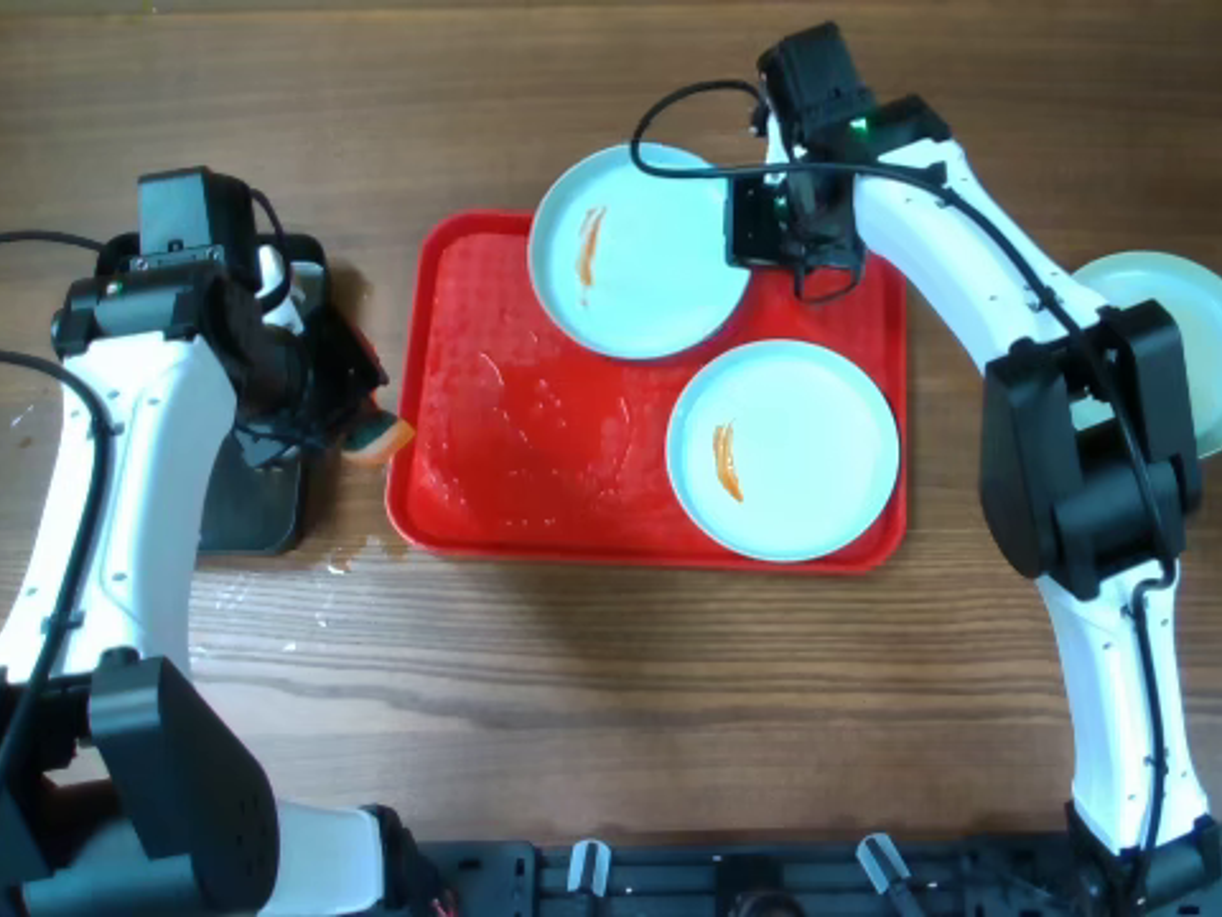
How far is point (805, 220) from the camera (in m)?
0.803
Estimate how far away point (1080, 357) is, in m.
0.573
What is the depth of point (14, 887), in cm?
43.4
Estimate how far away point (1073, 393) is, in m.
0.592
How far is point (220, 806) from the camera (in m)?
0.438
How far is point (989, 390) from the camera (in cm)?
55.9
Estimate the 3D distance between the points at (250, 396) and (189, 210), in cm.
10.3
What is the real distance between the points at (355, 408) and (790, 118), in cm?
34.2
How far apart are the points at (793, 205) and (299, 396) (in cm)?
35.8
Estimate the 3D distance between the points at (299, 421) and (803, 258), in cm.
37.9
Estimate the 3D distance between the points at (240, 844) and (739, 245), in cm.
54.3
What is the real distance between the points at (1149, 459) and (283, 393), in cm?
47.2
